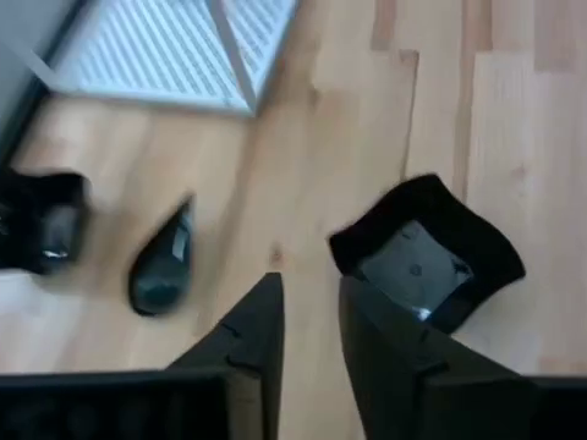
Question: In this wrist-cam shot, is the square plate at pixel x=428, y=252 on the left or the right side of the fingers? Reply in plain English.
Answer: Relative to the gripper, the square plate at pixel x=428, y=252 is on the right.

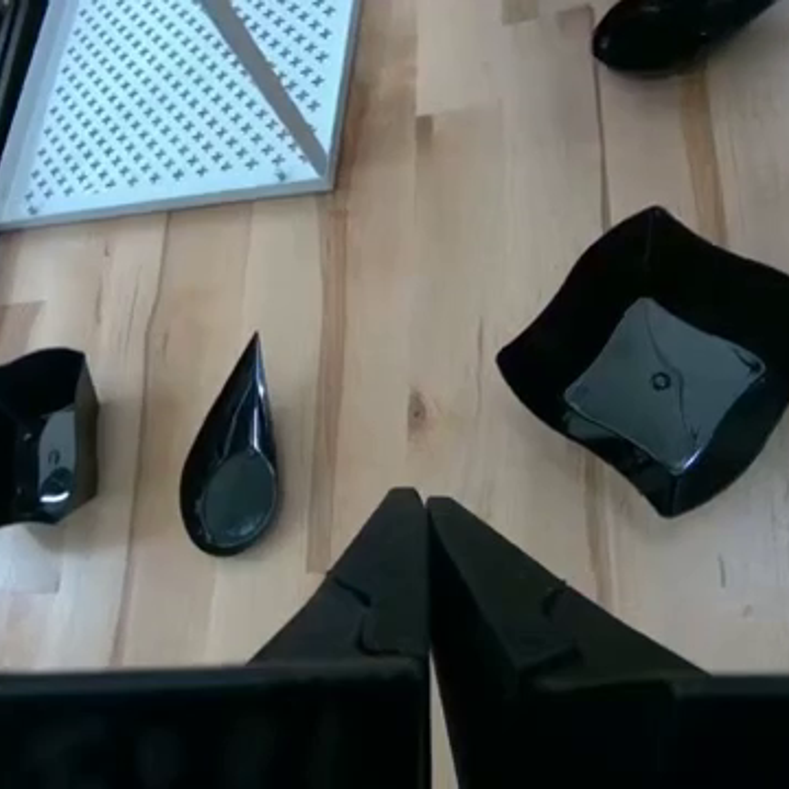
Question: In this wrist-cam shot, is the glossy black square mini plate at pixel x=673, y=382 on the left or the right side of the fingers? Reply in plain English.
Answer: Relative to the gripper, the glossy black square mini plate at pixel x=673, y=382 is on the right.

